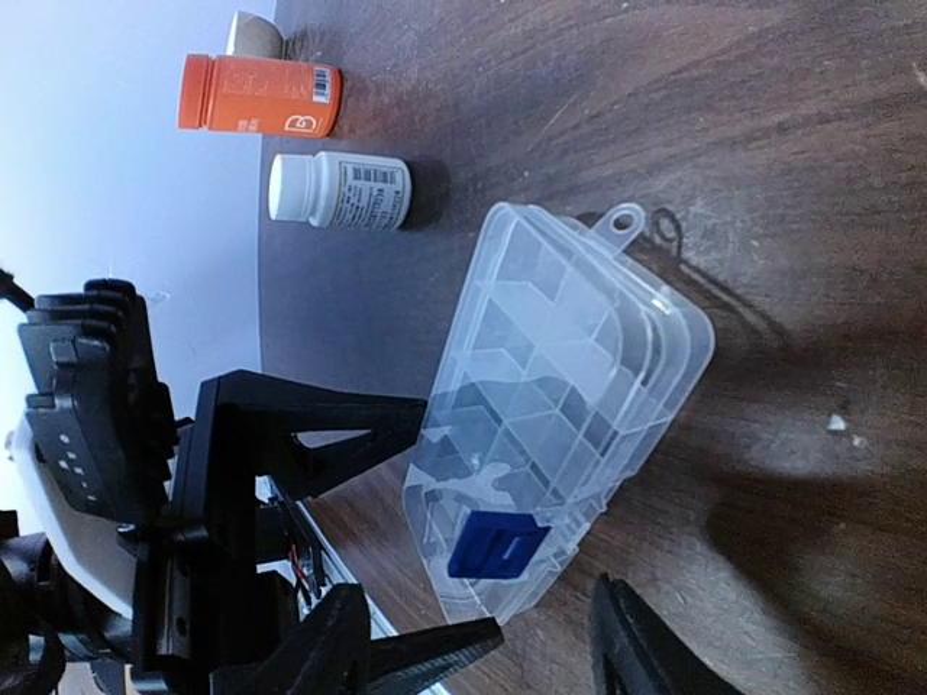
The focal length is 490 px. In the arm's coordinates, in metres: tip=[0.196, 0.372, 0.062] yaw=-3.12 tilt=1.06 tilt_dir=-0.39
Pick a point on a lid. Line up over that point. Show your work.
Lid: at (197, 64)
Where the gripper would land: (636, 543)
Error right in the image ≈ -0.221 m
Error up in the image ≈ 0.222 m
Image right, in the arm's axes = (cos(yaw), sin(yaw)) = (cos(-3.12), sin(-3.12)) = (-1.000, -0.022)
Image up, in the arm's axes = (-sin(yaw), cos(yaw)) = (0.022, -1.000)
Move = error right × image right + error up × image up = -0.221 × (-1.000, -0.022) + 0.222 × (0.022, -1.000) = (0.226, -0.217) m
Target = tip + move = (0.196, 0.372) + (0.226, -0.217) = (0.422, 0.155) m
Length of the move = √(0.226² + (-0.217)²) = 0.313 m
Lined up to begin with (within 0.02 m)? 0.313 ≥ 0.02, so no
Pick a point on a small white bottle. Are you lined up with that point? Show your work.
Small white bottle: at (326, 188)
Where the gripper would land: (636, 543)
Error right in the image ≈ -0.119 m
Error up in the image ≈ 0.113 m
Image right, in the arm's axes = (cos(yaw), sin(yaw)) = (cos(-3.12), sin(-3.12)) = (-1.000, -0.022)
Image up, in the arm's axes = (-sin(yaw), cos(yaw)) = (0.022, -1.000)
Move = error right × image right + error up × image up = -0.119 × (-1.000, -0.022) + 0.113 × (0.022, -1.000) = (0.121, -0.110) m
Target = tip + move = (0.196, 0.372) + (0.121, -0.110) = (0.317, 0.262) m
Length of the move = √(0.121² + (-0.110)²) = 0.164 m
Lined up (within 0.02 m)? 0.164 ≥ 0.02, so no
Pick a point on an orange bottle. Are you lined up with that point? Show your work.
Orange bottle: at (229, 93)
Where the gripper would land: (636, 543)
Error right in the image ≈ -0.223 m
Error up in the image ≈ 0.203 m
Image right, in the arm's axes = (cos(yaw), sin(yaw)) = (cos(-3.12), sin(-3.12)) = (-1.000, -0.022)
Image up, in the arm's axes = (-sin(yaw), cos(yaw)) = (0.022, -1.000)
Move = error right × image right + error up × image up = -0.223 × (-1.000, -0.022) + 0.203 × (0.022, -1.000) = (0.227, -0.198) m
Target = tip + move = (0.196, 0.372) + (0.227, -0.198) = (0.423, 0.174) m
Length of the move = √(0.227² + (-0.198)²) = 0.301 m
Lined up (within 0.02 m)? 0.301 ≥ 0.02, so no
